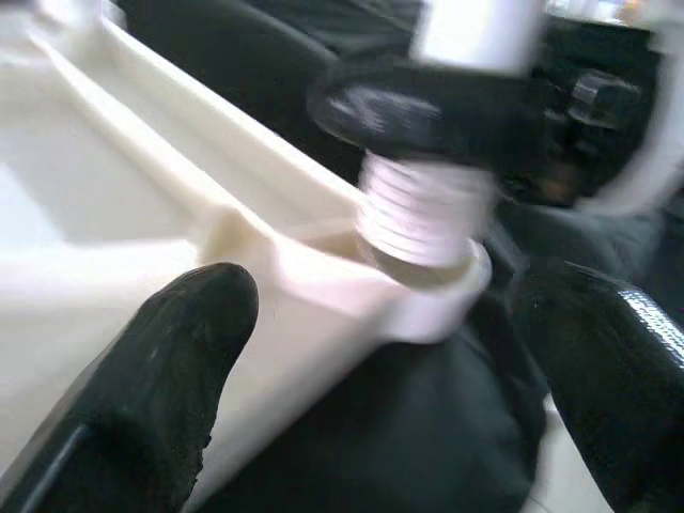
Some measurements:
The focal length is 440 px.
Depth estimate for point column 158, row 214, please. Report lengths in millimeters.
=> 230 millimeters
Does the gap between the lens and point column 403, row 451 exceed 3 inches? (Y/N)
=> Y
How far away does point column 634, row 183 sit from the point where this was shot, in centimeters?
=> 12.6 centimeters
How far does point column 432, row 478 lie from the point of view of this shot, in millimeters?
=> 185 millimeters
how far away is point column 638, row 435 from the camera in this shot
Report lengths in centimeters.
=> 6.3 centimeters
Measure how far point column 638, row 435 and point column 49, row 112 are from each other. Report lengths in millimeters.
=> 331 millimeters
